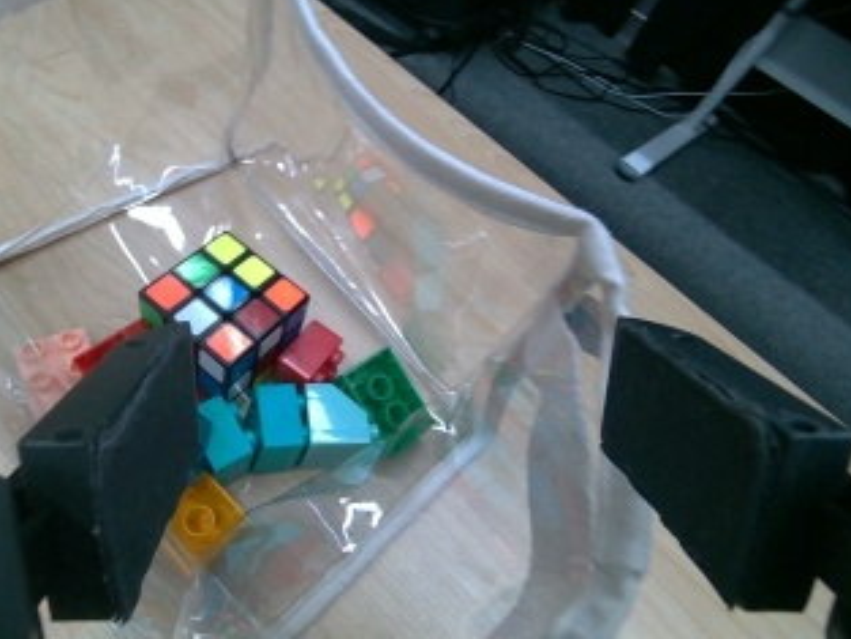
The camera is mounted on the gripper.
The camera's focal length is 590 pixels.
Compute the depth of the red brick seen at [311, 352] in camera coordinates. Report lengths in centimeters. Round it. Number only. 29
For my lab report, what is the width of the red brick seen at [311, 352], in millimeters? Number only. 27
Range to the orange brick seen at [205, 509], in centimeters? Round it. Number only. 25
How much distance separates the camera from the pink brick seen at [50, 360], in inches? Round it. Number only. 11
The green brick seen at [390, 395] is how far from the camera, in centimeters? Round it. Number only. 31
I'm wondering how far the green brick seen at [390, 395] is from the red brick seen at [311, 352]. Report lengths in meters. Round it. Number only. 0.05
